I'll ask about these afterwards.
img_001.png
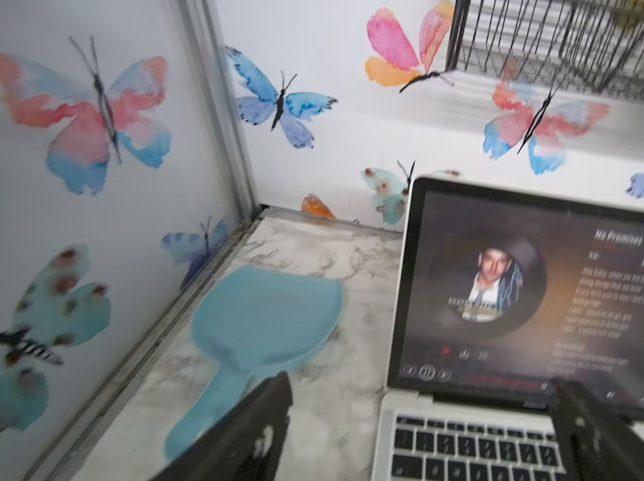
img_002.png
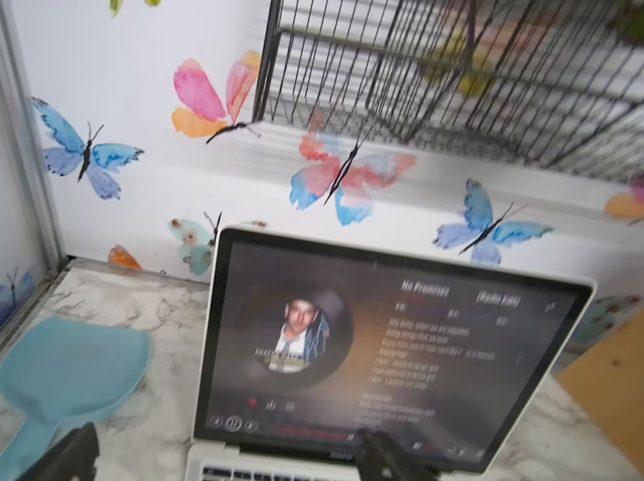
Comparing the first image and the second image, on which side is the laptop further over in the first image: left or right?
Right
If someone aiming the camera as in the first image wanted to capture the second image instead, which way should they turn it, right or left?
Right
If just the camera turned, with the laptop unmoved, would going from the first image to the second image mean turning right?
Yes
